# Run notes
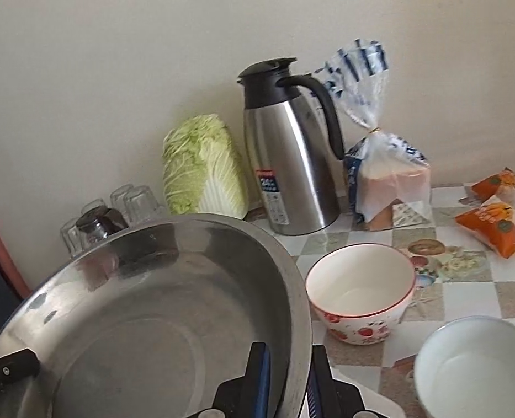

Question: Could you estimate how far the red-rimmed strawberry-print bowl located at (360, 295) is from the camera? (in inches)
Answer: 14.7 inches

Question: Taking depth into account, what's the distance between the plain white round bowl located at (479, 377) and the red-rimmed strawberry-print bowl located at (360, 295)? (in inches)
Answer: 6.9 inches

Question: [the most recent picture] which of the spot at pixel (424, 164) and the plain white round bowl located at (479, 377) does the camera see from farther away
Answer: the spot at pixel (424, 164)

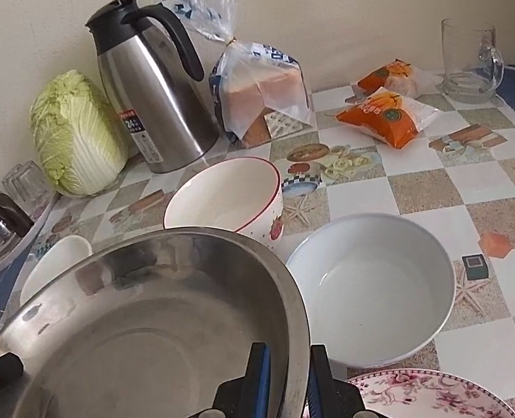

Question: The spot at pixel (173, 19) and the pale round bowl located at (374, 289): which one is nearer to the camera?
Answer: the pale round bowl located at (374, 289)

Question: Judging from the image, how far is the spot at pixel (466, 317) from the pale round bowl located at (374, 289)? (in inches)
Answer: 3.0 inches

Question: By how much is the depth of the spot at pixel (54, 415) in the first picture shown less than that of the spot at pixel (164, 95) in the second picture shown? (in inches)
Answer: 11.4 inches

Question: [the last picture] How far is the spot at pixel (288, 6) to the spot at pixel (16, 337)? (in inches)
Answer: 21.2 inches

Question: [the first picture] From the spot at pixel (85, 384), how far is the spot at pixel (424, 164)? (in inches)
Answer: 18.3 inches

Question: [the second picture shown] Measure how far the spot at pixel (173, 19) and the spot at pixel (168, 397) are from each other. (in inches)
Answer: 16.2 inches

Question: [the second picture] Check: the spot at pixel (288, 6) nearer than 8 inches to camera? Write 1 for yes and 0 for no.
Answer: 0

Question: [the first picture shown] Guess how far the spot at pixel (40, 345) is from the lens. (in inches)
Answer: 7.6 inches

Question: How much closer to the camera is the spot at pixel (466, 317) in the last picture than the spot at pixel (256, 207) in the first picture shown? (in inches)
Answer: 18.6 inches

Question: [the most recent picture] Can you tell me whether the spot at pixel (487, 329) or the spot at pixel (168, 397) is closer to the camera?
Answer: the spot at pixel (168, 397)

